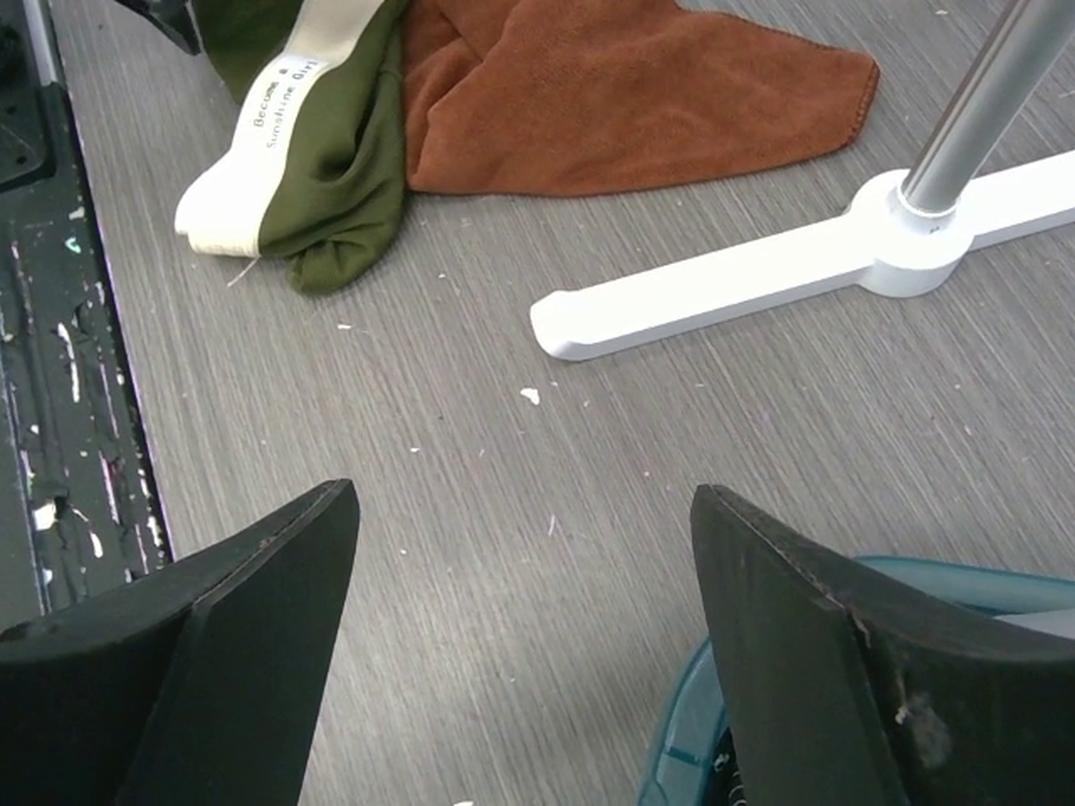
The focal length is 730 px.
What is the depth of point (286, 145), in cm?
35.9
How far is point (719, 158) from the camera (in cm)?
38.3
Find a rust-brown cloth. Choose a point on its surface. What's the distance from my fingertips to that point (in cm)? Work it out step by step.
Where the fingertips would meet: at (518, 500), depth ≈ 14.9 cm
Rust-brown cloth: at (580, 96), depth ≈ 36.3 cm
Ahead = object depth - fingertip depth = 36.3 - 14.9 = 21.4 cm
Right of the fingertips ≈ 2.6 cm
Down from the fingertips ≈ -17.6 cm
Total distance = √(ahead² + right² + down²) = √(21.4² + 2.6² + (-17.6)²) = 27.8 cm
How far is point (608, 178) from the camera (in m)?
0.383
